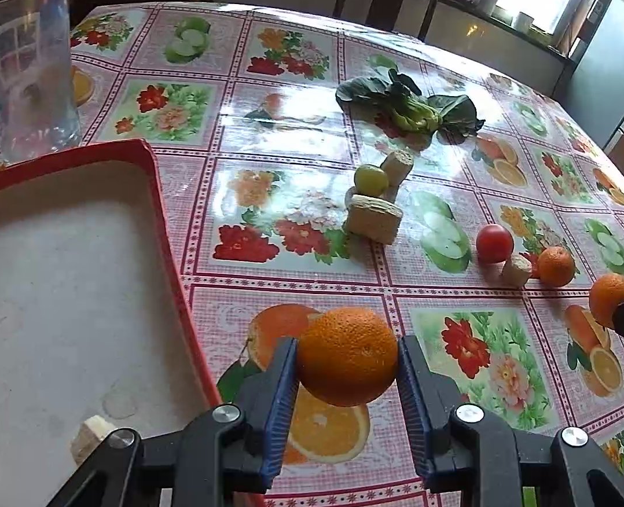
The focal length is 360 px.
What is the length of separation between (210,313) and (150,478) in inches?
5.00

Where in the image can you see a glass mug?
(29, 66)

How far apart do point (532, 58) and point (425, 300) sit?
1813 mm

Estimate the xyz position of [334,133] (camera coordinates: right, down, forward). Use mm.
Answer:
(20, -114, 325)

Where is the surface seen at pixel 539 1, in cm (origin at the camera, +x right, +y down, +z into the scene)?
(110.1, -128.6, 117.9)

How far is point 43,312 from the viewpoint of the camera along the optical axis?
0.160 meters

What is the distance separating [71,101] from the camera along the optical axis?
223 millimetres

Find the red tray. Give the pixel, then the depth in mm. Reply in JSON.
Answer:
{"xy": [74, 289], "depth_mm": 175}

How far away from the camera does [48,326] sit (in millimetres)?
157

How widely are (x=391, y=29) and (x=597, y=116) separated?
1013 millimetres

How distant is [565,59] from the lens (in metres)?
1.277

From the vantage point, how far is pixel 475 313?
0.741 feet

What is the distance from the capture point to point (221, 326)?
186 mm

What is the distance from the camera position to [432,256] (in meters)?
0.253

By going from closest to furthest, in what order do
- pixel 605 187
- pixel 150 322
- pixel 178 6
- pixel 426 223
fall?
pixel 150 322 → pixel 426 223 → pixel 178 6 → pixel 605 187

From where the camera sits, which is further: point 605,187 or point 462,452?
point 605,187

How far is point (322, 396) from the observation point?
10.9cm

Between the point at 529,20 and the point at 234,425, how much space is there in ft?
6.296

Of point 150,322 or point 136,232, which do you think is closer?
point 150,322
